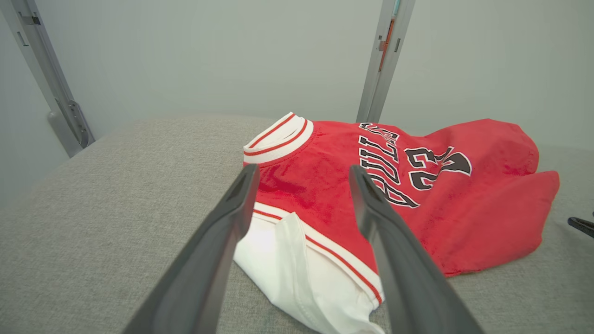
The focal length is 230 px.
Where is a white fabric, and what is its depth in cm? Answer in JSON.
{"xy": [302, 281], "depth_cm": 15.4}
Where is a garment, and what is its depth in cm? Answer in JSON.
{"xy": [469, 194], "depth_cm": 23.6}
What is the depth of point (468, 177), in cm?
24.4
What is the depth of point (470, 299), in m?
0.173
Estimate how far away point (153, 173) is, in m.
0.272
